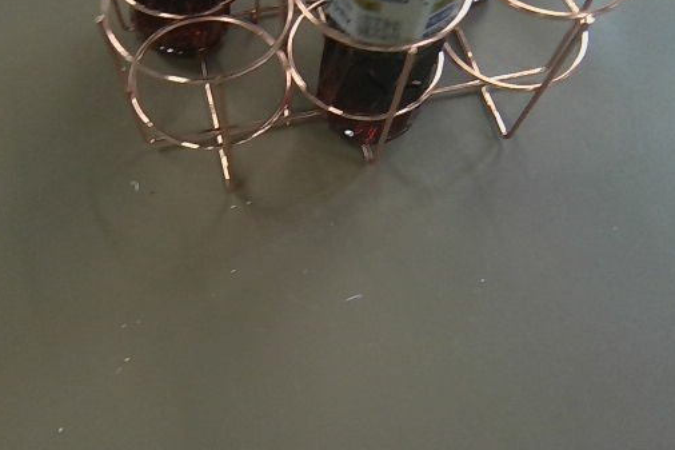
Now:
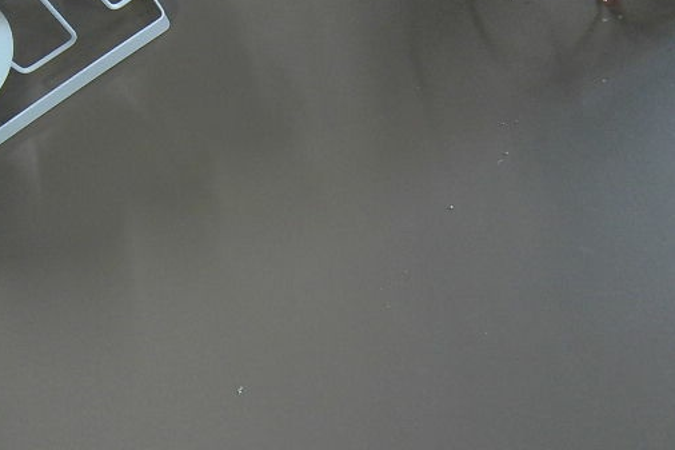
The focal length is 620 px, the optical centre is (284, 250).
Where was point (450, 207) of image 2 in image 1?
[58, 433]
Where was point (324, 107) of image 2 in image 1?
out of view
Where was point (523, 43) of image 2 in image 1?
[147, 236]
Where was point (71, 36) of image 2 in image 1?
out of view
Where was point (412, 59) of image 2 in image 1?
[24, 260]
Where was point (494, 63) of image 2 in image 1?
[115, 259]
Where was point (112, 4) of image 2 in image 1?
out of view
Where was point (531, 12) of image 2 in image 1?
[156, 203]
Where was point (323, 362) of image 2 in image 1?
out of view
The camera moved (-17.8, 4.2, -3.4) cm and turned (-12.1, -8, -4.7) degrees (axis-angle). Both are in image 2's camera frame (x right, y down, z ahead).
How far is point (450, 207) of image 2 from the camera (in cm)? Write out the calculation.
Same point in image 1: (58, 433)
Lens distortion: small
With the camera's turn undone = (58, 433) rotated by (12.1, 8, 4.7) degrees = (150, 279)
Parallax in x = 150 - 450 = -300 px
Pixels from centre = 150 - 284 = -134 px
Depth = (focal length * move right - pixels from centre * move ahead) / parallax = (620 * (-17.8) - (-134) * (-3.4)) / (-300) = (-11036 - 455.6) / (-300) = -11491.6 / (-300) = 38.3 cm
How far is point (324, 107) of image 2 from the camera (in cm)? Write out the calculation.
Same point in image 1: out of view, so can't triangulate
Estimated depth: about 39.9 cm
